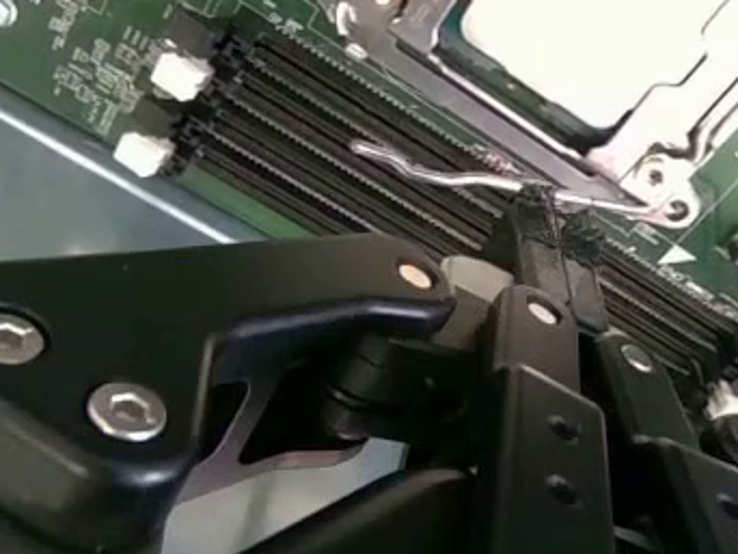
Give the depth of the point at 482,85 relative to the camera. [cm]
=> 17.7cm
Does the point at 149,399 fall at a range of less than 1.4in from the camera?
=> no
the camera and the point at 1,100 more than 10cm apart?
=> yes
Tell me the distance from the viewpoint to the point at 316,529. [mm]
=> 75mm
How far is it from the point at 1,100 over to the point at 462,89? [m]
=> 0.101m
